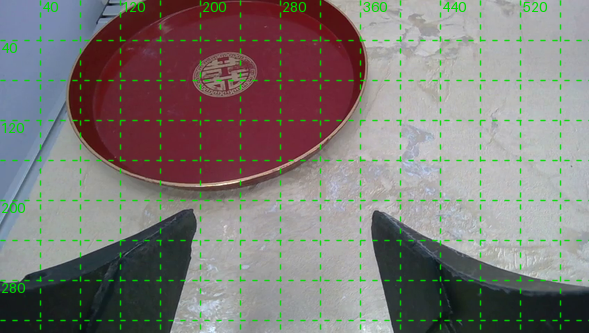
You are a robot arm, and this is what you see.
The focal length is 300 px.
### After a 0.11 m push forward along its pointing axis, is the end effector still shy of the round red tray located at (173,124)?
yes

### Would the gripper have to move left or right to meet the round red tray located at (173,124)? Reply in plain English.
Left, judging by the image.

